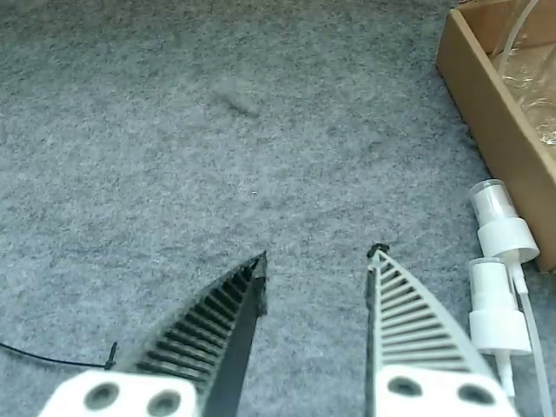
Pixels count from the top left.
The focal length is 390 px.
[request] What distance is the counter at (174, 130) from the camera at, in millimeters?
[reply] 257mm
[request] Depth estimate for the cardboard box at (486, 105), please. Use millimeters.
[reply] 209mm
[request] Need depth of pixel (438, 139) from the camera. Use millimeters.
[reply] 235mm
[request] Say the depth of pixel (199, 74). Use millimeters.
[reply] 278mm
